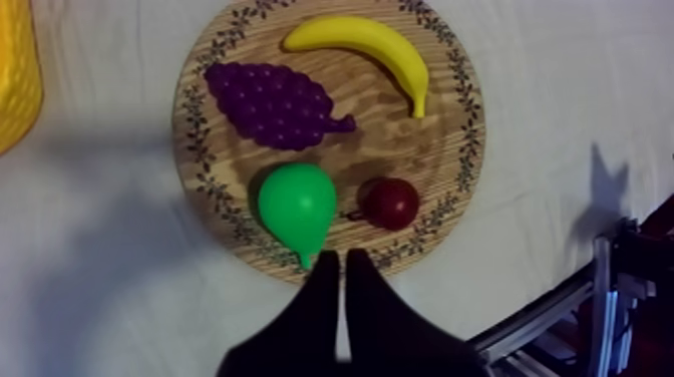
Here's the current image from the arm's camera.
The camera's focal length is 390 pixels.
- required jaw opening for the pear: 0.07m.
